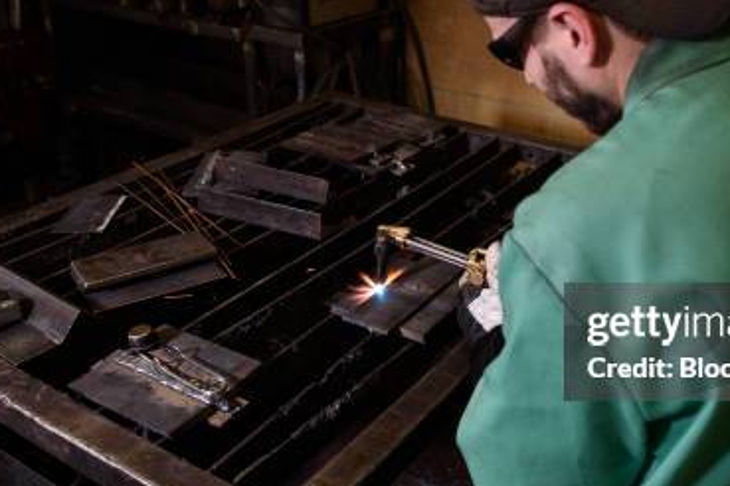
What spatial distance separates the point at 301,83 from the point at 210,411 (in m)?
2.02

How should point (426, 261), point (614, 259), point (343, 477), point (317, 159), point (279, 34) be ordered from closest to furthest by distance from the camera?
point (614, 259) < point (343, 477) < point (426, 261) < point (317, 159) < point (279, 34)

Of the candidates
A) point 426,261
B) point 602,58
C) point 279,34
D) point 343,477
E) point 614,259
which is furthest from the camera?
point 279,34

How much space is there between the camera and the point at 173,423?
1.19 metres

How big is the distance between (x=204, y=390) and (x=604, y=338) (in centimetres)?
64

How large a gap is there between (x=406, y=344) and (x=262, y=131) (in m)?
0.91

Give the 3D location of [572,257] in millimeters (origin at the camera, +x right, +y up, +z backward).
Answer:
(194, -14, -789)

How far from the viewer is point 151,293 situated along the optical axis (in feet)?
4.86

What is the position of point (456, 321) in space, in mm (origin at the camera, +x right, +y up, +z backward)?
(152, -130, -1429)

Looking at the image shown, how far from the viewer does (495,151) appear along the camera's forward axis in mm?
2010

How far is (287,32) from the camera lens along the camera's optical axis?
305 centimetres

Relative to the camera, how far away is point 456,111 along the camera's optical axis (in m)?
3.51

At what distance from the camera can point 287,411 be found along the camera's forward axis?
1251mm

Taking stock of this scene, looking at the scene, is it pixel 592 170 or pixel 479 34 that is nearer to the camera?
pixel 592 170

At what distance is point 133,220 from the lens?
5.70 feet

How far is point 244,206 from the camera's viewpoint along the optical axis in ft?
5.65

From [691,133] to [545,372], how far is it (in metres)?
0.27

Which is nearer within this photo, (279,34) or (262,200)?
(262,200)

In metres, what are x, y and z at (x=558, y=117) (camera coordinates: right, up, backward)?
(0.74, 0.48, -3.23)

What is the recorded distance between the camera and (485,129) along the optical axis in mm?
2092

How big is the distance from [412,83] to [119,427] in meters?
2.64

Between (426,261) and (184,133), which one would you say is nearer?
(426,261)

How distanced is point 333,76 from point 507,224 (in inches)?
65.6
